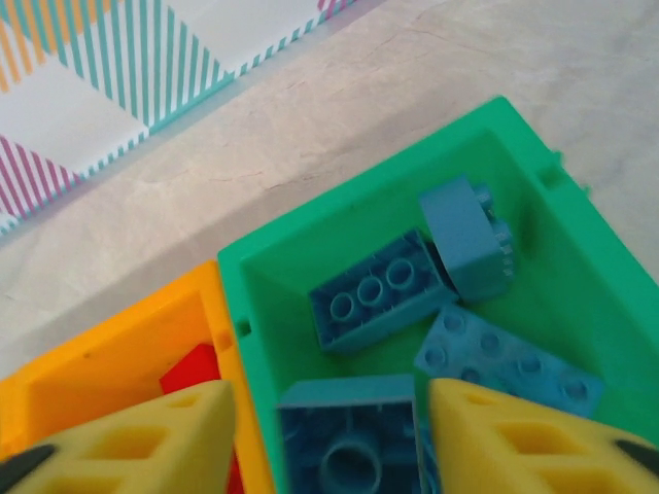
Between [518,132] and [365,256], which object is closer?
[518,132]

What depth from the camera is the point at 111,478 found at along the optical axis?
5.7cm

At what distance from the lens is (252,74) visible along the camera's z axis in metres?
0.328

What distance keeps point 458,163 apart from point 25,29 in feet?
0.958

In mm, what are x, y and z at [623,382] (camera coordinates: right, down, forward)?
(97, 44, 131)

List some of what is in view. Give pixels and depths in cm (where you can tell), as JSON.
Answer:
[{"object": "upturned blue brick", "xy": [345, 432]}, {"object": "green bin", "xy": [381, 196], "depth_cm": 14.6}]

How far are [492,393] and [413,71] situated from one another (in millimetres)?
217

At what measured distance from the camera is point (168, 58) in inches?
12.00

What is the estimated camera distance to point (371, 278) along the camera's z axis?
177mm

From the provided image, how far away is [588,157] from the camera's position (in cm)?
19.0

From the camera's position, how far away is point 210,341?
8.16 inches

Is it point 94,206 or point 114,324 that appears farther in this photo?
point 94,206

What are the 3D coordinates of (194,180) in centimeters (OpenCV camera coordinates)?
(-9.6, -5.0, 29.5)

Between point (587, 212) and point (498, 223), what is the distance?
2.7 centimetres

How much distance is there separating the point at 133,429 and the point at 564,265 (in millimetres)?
128

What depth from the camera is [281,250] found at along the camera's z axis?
15.6 centimetres

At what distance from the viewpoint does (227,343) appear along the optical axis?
148 millimetres

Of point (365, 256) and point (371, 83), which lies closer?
point (365, 256)
